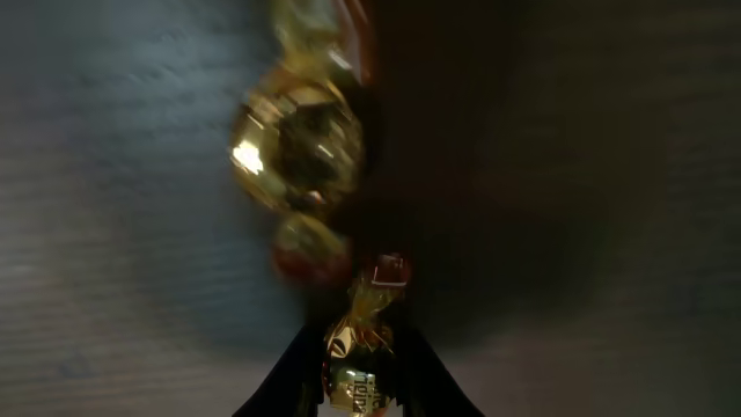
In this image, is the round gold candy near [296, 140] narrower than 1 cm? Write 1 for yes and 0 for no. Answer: 0
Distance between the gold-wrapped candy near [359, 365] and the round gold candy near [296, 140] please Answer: approx. 5.2 cm
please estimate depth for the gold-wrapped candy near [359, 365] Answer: approx. 8.3 cm
